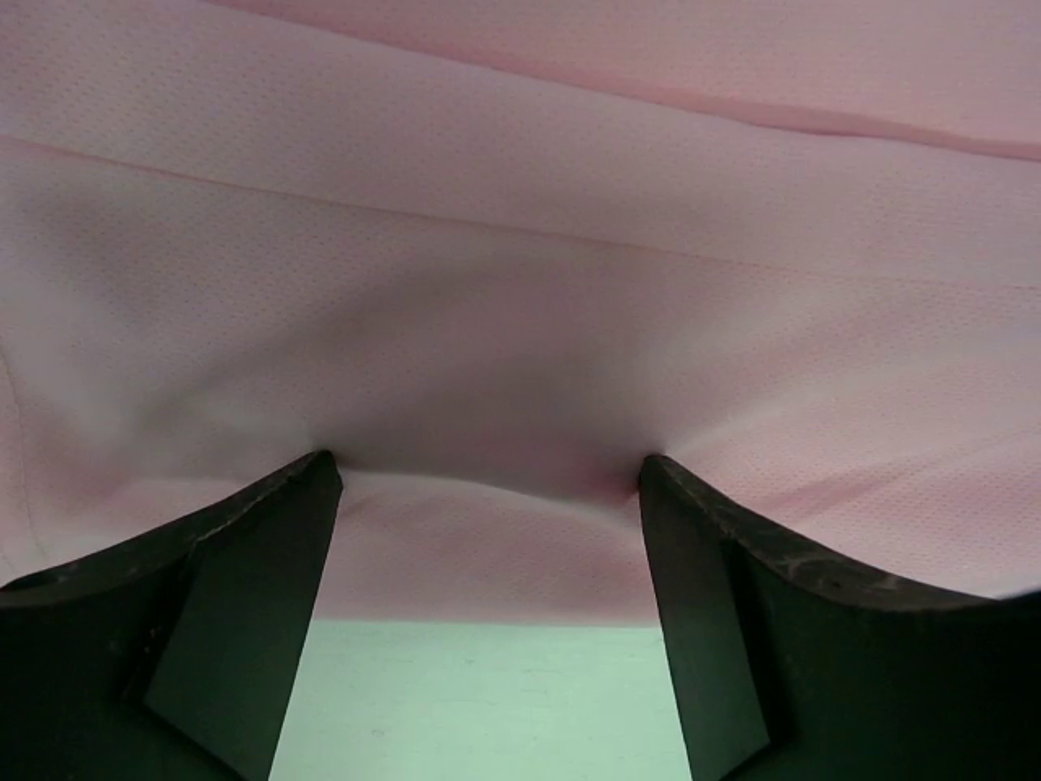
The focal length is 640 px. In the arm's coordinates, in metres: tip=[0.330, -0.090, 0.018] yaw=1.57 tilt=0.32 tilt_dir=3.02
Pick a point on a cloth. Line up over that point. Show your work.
Cloth: at (496, 251)
Going straight down, the gripper lands at: (485, 468)
Gap right in the picture ≈ 0.004 m
Gap up in the picture ≈ 0.053 m
Picture right, in the arm's axes = (cos(yaw), sin(yaw)) = (cos(1.57), sin(1.57)) = (0.001, 1.000)
Picture up, in the arm's axes = (-sin(yaw), cos(yaw)) = (-1.000, 0.001)
Move = gap right * picture right + gap up * picture up = 0.004 * (0.001, 1.000) + 0.053 * (-1.000, 0.001) = (-0.053, 0.004) m
New position = tip + move = (0.330, -0.090) + (-0.053, 0.004) = (0.277, -0.086) m
Distance to move = sqrt((-0.053)^2 + 0.004^2) = 0.053 m
Lined up already (within 0.02 m)? 0.053 >= 0.02, so no
